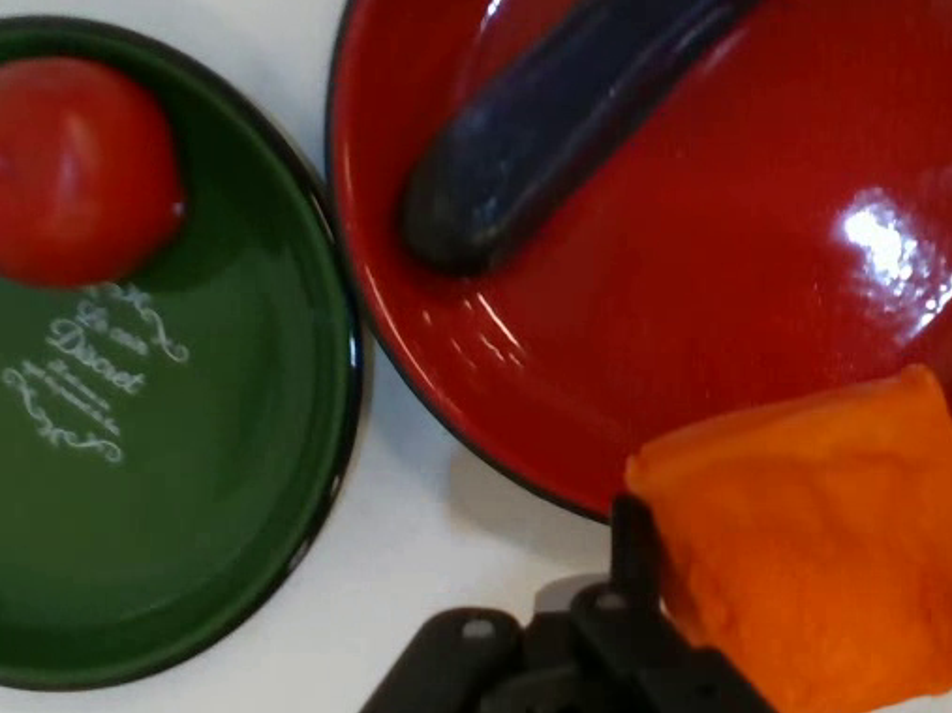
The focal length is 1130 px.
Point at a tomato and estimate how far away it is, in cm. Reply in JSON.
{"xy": [89, 175], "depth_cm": 34.3}
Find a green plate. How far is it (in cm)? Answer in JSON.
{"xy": [181, 398], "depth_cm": 39.9}
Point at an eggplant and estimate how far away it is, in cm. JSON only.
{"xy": [549, 119], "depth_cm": 33.8}
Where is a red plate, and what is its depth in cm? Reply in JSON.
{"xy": [907, 169], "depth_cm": 35.8}
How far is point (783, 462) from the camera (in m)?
0.17
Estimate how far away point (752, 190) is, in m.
0.36
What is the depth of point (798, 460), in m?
0.17
